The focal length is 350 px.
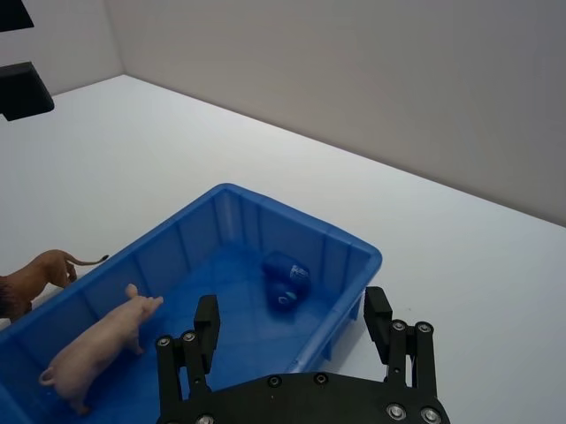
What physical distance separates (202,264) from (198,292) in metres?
0.034

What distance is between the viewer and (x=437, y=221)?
41.5 cm

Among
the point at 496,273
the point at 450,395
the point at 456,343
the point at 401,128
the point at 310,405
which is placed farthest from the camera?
the point at 401,128

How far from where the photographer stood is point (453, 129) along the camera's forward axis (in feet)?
1.449

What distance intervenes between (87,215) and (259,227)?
233 mm

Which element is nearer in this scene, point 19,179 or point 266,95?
point 19,179

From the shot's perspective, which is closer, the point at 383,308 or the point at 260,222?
the point at 383,308

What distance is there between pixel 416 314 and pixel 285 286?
123 mm

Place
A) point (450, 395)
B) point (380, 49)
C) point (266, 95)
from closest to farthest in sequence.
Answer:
1. point (450, 395)
2. point (380, 49)
3. point (266, 95)

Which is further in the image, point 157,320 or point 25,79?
point 157,320

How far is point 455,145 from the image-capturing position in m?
0.449

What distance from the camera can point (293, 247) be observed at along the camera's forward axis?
33.6cm

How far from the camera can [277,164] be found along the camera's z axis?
51.4cm

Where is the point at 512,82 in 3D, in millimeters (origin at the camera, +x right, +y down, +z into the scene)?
(253, -142, 377)

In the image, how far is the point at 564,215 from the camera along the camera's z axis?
413mm

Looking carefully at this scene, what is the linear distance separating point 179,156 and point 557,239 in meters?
0.504

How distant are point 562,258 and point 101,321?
0.450 m

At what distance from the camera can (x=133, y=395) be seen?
0.262m

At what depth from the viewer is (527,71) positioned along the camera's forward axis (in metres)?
0.365

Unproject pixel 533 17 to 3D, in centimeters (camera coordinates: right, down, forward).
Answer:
(24.8, -19.3, 34.0)

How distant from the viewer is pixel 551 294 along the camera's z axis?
1.090 feet

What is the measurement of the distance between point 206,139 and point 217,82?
0.492ft

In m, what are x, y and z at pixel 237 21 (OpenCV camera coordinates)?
(-0.070, -0.308, 0.558)
